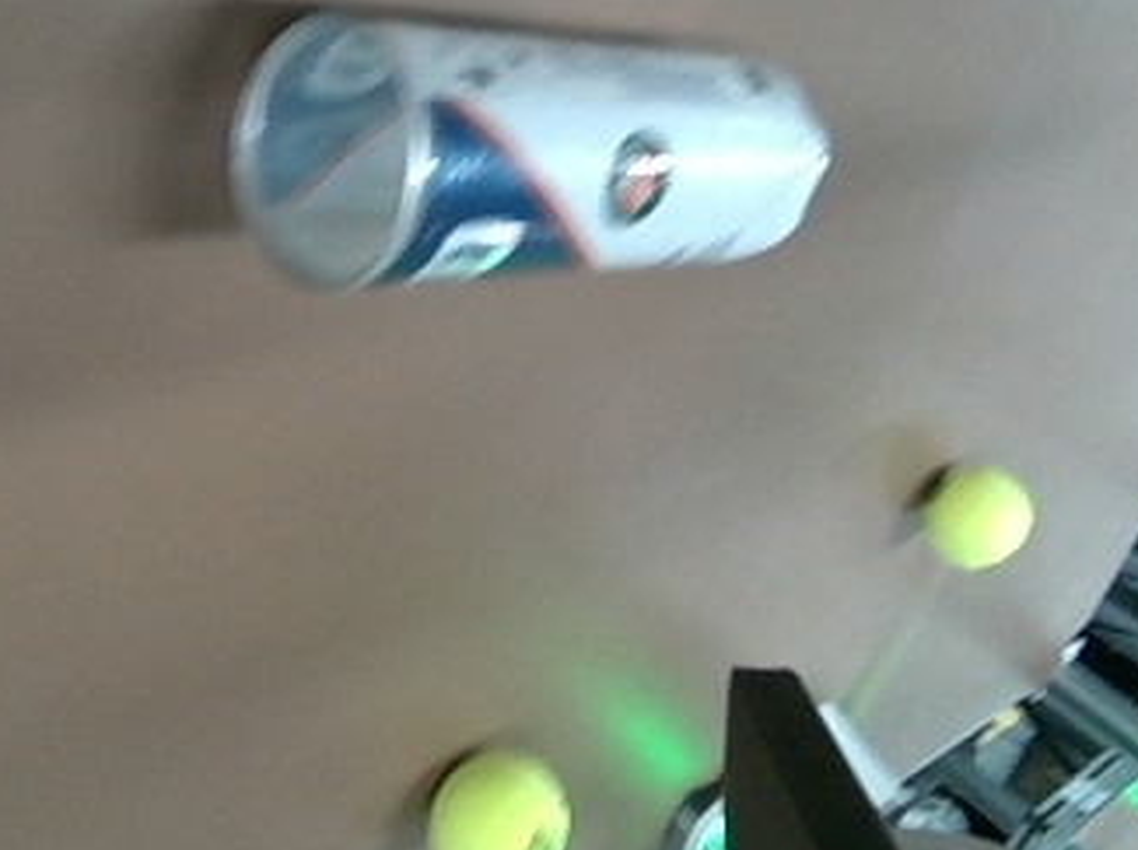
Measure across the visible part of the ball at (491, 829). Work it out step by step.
Actual size ~ 6.8 cm
Endpoints: (428, 829), (569, 829)
Apparent size = 569 - 428 = 141 px
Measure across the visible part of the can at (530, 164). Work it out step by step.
Actual size ~ 6.7 cm
Endpoints: (530, 36), (530, 267)
Apparent size = 267 - 36 = 231 px
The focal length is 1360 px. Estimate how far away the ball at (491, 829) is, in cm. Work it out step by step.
Distance = focal length * actual size / apparent size = 1360 * 6.8 / 141 = 65.6 cm
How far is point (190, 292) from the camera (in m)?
0.41
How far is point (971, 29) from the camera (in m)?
0.66
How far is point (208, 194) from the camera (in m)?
0.40
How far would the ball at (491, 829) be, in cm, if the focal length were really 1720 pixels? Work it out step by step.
Distance = focal length * actual size / apparent size = 1720 * 6.8 / 141 = 83.0 cm
